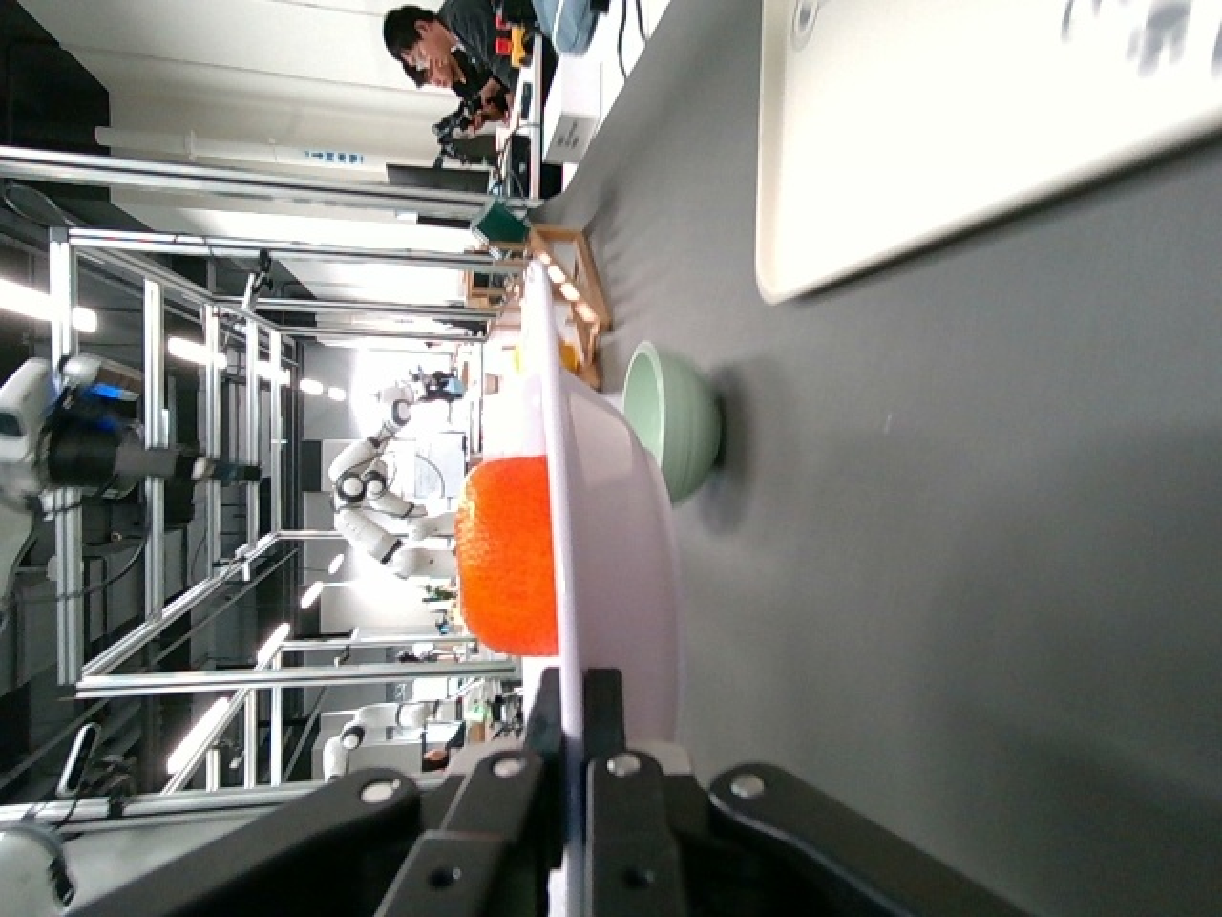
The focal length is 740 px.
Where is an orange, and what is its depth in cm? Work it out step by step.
Location: (503, 526)
Edge pixels: (498, 458), (511, 654)
Span in pixels = √((511 - 498)² + (654 - 458)²) = 196 px
Real span ≈ 5.8 cm
Depth = focal length · real span / span in pixels = 740 · 5.8 / 196 = 21.9 cm
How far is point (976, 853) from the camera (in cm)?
28.5
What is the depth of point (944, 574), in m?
0.309
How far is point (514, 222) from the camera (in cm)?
115.4
